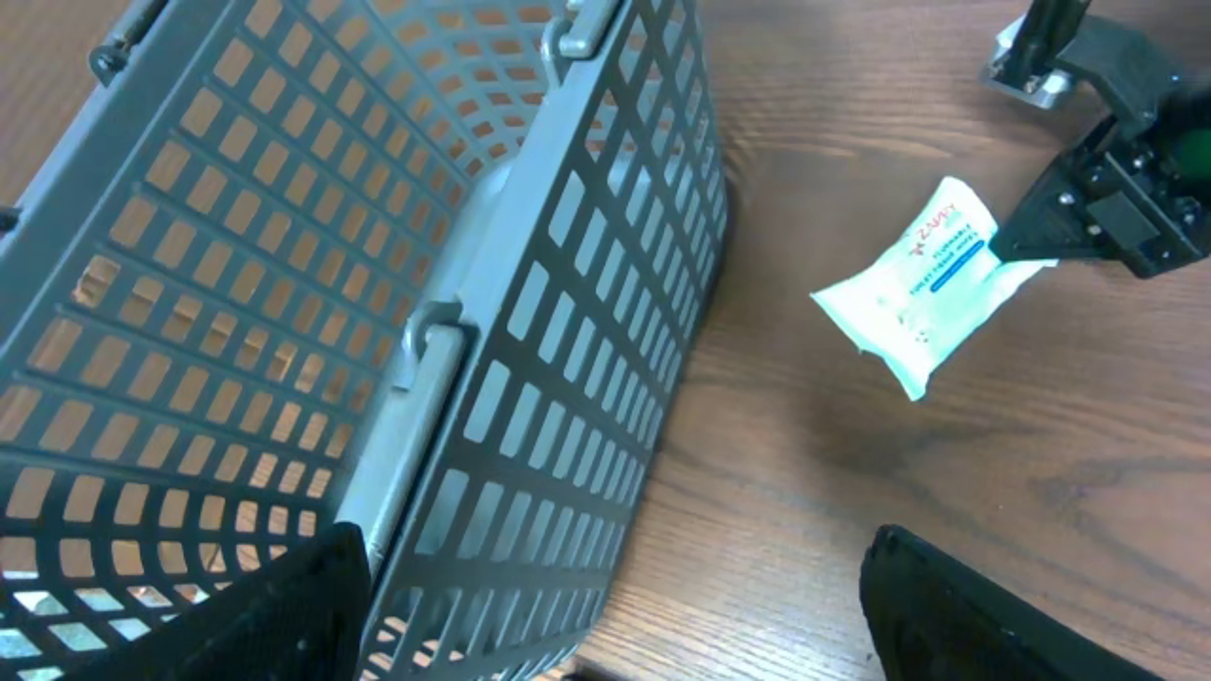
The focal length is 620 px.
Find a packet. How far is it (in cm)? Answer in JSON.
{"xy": [911, 309], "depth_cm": 36.9}
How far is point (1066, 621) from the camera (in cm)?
30.8
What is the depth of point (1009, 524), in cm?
33.1
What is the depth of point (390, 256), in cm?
46.6
